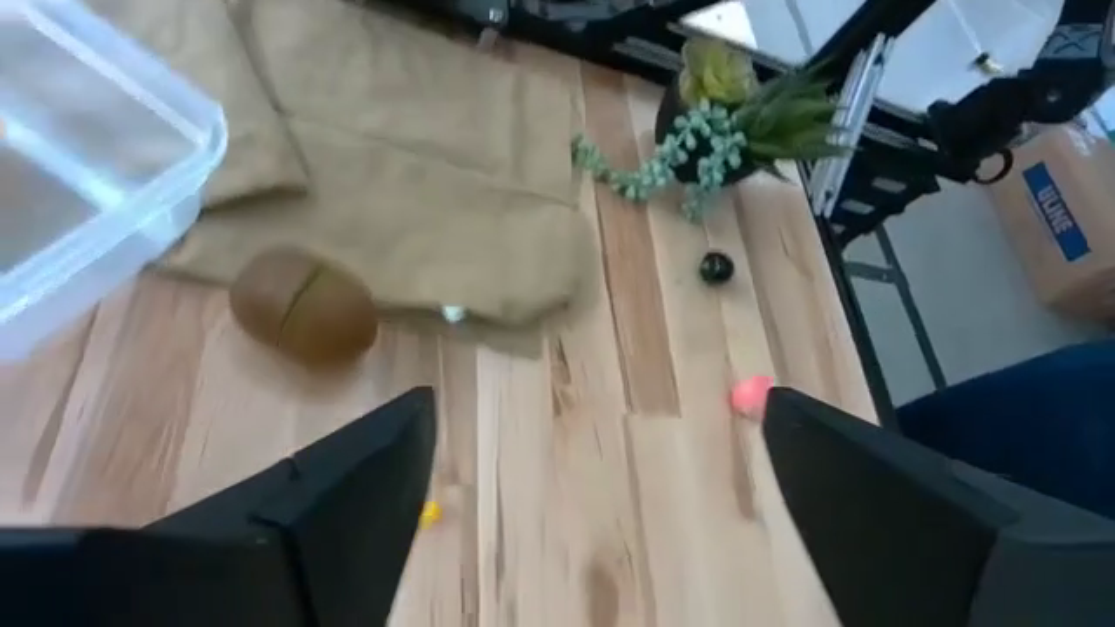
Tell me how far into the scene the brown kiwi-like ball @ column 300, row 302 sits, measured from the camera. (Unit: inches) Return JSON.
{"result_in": 9.7}
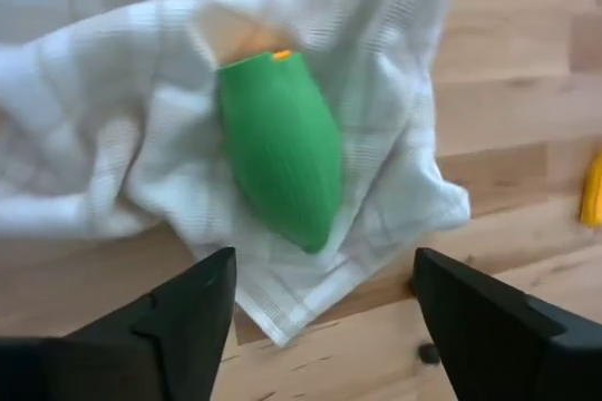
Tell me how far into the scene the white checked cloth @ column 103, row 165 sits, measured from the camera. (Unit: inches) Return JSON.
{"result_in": 5.4}
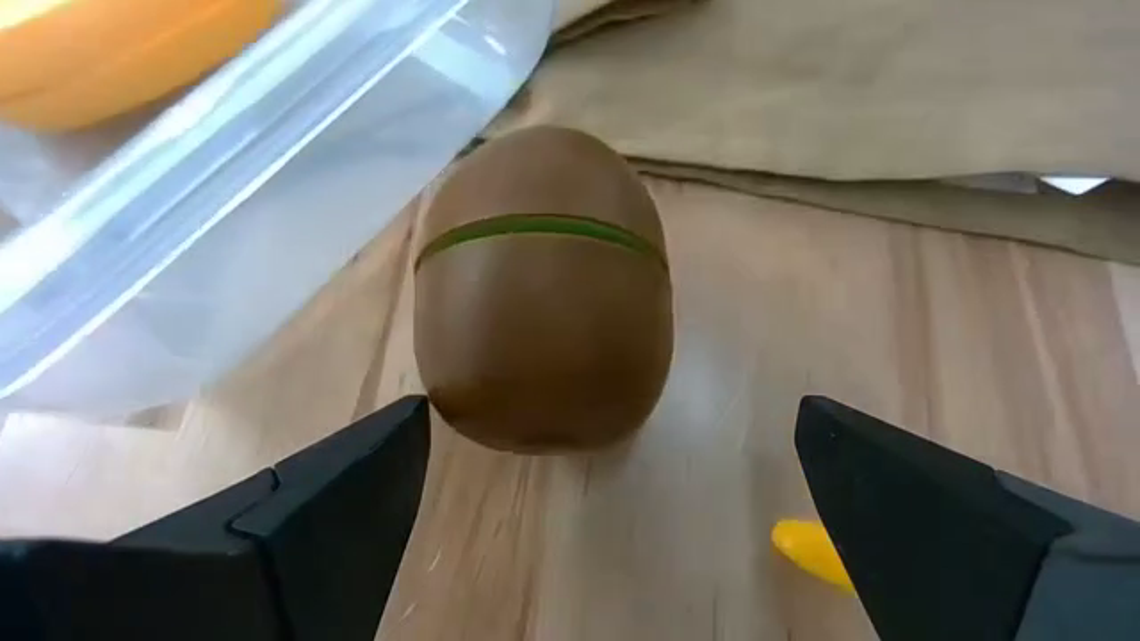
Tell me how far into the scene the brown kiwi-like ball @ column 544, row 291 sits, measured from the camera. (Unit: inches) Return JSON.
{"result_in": 3.8}
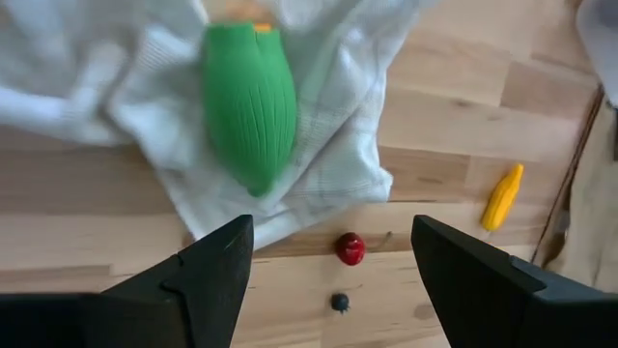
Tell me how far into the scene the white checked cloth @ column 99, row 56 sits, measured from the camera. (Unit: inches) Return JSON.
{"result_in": 5.4}
